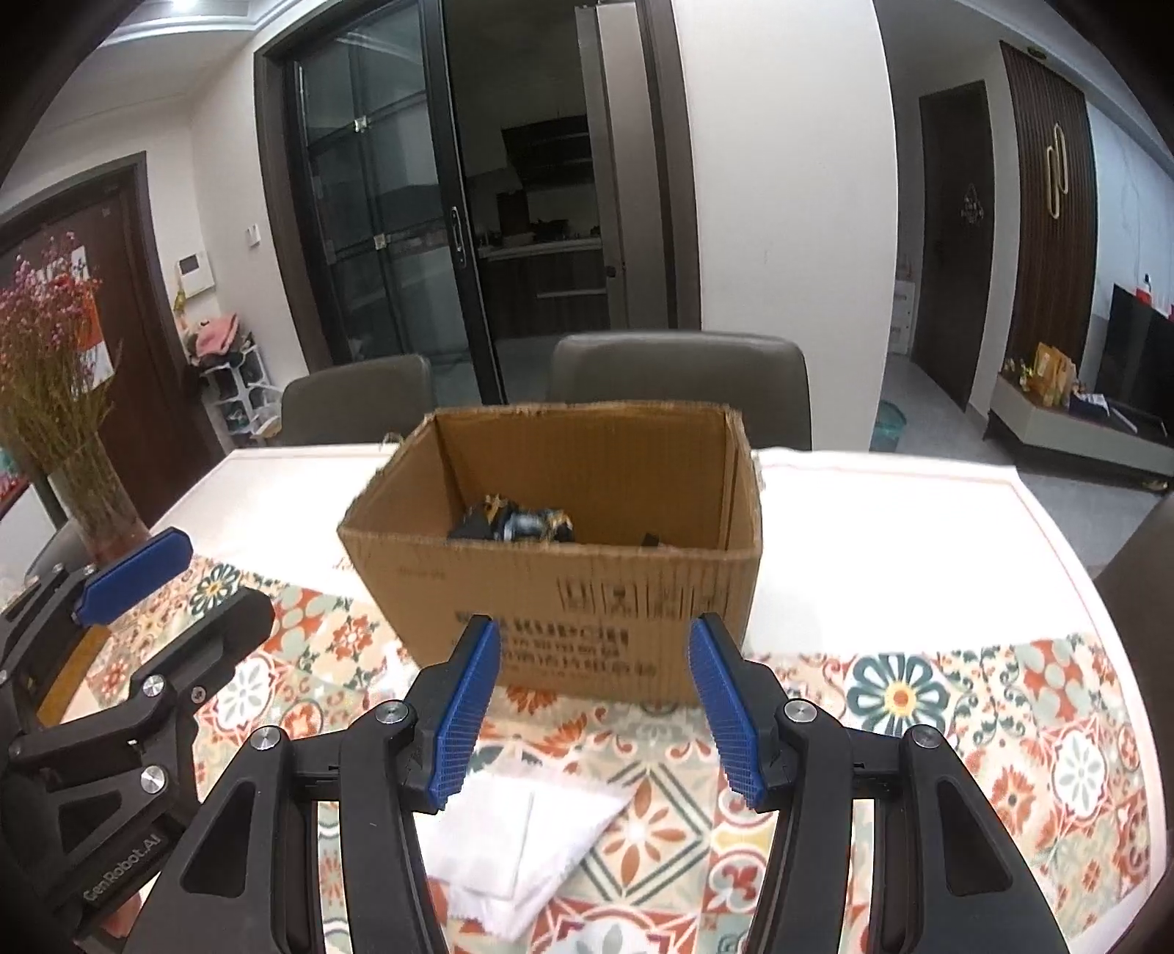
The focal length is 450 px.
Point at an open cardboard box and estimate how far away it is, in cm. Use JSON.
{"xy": [587, 587], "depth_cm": 21.0}
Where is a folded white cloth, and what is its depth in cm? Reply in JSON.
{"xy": [513, 829], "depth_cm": 22.0}
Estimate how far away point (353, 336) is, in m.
1.587
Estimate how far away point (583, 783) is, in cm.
24.3
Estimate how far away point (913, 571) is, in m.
0.341
